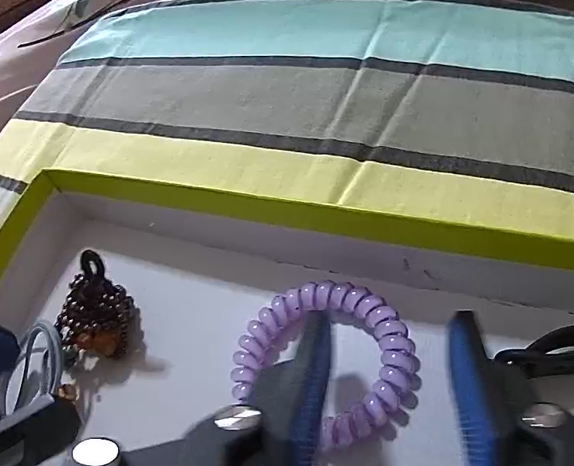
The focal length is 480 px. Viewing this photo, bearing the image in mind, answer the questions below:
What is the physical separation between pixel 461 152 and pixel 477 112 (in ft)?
0.073

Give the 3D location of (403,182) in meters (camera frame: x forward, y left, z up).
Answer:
(0.167, -0.041, 0.018)

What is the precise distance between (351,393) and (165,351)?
0.065 m

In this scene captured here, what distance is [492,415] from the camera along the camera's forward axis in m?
0.077

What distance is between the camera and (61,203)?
199 millimetres

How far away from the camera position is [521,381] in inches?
3.38

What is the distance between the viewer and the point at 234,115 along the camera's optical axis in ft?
0.706

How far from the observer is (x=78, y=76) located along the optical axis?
0.956 ft

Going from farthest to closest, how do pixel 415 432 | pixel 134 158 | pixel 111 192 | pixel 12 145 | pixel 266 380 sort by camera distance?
pixel 12 145, pixel 134 158, pixel 111 192, pixel 415 432, pixel 266 380

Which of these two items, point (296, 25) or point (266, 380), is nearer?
point (266, 380)

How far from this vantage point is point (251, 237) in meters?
0.156

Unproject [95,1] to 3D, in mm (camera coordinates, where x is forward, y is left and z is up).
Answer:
(490, 240, 265)

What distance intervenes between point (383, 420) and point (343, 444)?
13 millimetres

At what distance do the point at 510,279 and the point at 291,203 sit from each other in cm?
6.5

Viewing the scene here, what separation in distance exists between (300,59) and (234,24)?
62 mm

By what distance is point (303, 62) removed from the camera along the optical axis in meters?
0.219

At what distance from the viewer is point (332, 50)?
217 mm

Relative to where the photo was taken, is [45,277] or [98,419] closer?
[98,419]

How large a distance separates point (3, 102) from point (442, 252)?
22.34 inches

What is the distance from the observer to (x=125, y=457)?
0.080 metres

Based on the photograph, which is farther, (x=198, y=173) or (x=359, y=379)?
(x=198, y=173)

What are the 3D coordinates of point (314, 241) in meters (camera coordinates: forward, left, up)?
(0.143, -0.008, -0.002)

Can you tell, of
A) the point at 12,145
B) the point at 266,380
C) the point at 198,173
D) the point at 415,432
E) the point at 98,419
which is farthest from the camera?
the point at 12,145
